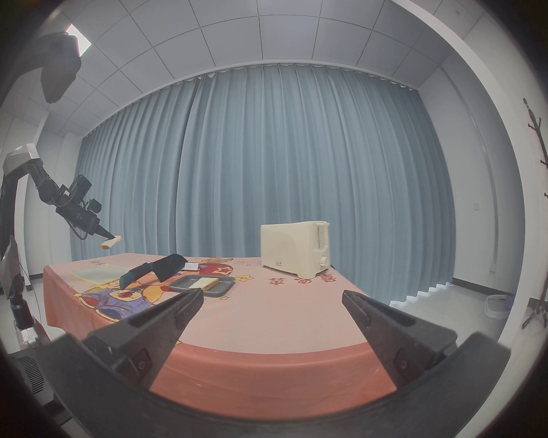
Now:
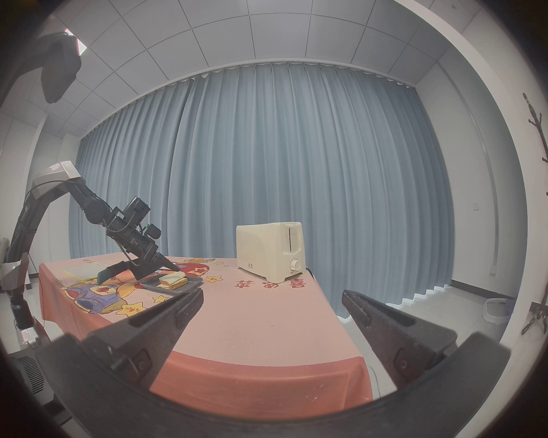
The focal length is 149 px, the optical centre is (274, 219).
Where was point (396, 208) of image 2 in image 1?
[401, 208]
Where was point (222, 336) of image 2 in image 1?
[284, 330]
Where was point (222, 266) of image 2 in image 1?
[244, 265]
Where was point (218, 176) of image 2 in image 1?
[228, 175]
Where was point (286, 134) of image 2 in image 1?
[295, 135]
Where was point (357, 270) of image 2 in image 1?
[364, 268]
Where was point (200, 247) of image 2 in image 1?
[210, 246]
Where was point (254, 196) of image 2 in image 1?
[265, 196]
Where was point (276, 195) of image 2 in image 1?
[286, 195]
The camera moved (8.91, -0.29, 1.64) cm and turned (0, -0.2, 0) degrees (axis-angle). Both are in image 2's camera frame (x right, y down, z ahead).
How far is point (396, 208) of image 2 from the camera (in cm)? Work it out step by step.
Same point in image 1: (401, 208)
Lens distortion: too large to triangulate
Depth ≈ 115.6 cm
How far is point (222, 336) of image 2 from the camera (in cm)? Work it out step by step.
Same point in image 1: (284, 330)
Lens distortion: too large to triangulate
Depth ≈ 17.1 cm
